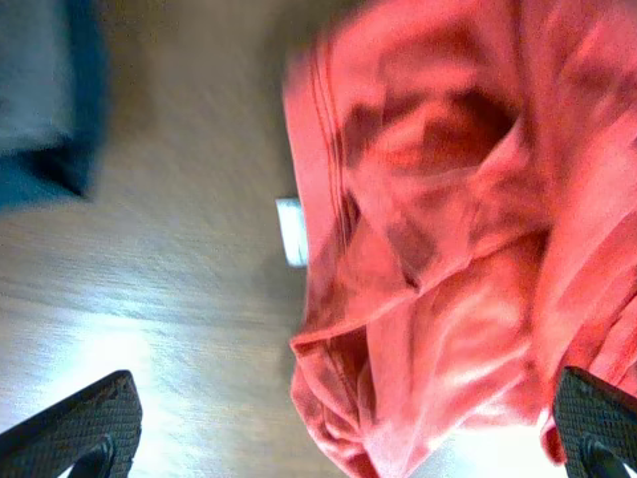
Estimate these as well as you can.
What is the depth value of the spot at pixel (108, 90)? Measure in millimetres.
217mm
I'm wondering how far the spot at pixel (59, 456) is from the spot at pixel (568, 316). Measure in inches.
8in
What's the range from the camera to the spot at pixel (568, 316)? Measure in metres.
0.19m
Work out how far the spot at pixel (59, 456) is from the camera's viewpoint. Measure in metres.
0.07m
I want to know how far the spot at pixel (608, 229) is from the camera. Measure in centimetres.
17cm
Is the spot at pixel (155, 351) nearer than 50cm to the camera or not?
yes
